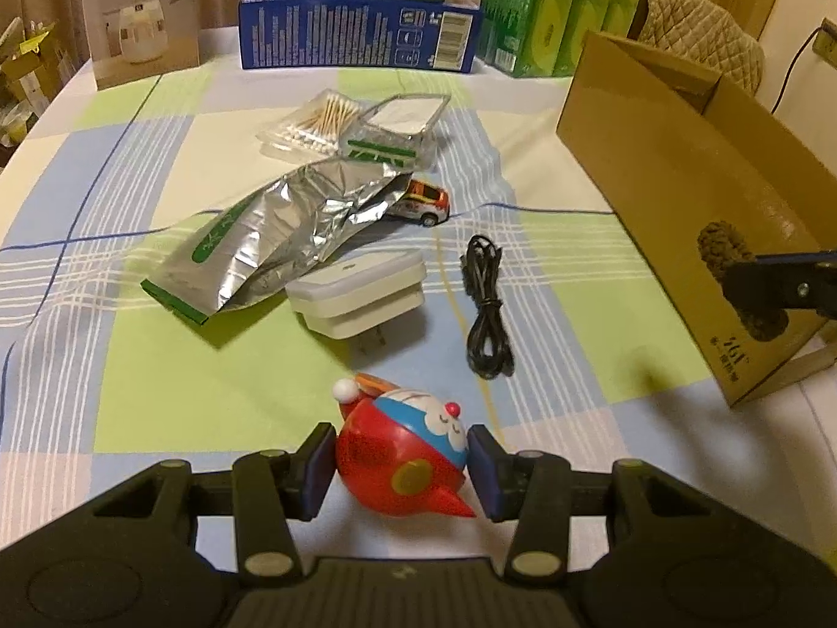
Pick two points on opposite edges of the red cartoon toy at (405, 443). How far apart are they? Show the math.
Real size ≈ 4.1 cm
Opposite edges: (404, 516), (406, 389)
Apparent size = √((406 − 404)² + (516 − 389)²) = 127 px
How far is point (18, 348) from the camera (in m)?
0.217
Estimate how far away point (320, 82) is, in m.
0.450
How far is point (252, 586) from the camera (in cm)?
5.6
